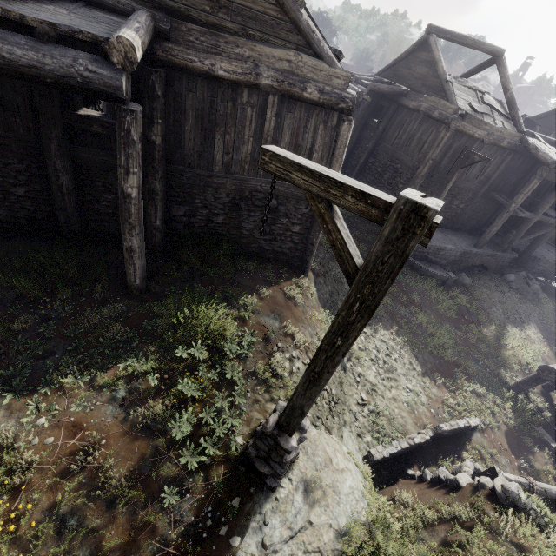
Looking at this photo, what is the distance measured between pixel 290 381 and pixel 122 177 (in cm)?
537

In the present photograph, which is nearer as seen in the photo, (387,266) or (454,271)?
(387,266)

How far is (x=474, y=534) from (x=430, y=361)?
722 cm

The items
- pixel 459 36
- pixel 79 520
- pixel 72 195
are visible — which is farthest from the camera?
pixel 459 36

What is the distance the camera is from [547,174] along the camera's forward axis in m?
14.1

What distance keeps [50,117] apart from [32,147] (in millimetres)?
1020

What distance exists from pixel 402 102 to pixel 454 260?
9801 mm

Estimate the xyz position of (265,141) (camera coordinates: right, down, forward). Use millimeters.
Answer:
(-325, -3528, 7168)

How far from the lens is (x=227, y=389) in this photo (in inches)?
217

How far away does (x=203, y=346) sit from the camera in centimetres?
605

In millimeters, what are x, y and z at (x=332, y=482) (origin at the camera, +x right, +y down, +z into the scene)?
(954, 3593, 4883)

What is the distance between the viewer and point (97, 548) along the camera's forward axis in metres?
3.48

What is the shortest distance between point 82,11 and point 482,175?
1901cm

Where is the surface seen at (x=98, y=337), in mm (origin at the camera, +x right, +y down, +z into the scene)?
(-3658, 1213, 5668)

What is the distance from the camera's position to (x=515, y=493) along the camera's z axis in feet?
16.9

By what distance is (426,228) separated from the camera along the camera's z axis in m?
1.94

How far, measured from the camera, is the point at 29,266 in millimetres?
6293

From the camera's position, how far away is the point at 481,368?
471 inches

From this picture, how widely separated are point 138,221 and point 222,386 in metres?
3.76

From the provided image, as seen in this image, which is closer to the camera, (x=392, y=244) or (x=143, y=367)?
(x=392, y=244)

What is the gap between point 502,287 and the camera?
56.3 ft

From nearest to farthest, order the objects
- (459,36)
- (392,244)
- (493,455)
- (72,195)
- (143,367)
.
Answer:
(392,244)
(143,367)
(72,195)
(493,455)
(459,36)

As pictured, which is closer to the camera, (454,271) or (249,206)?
(249,206)
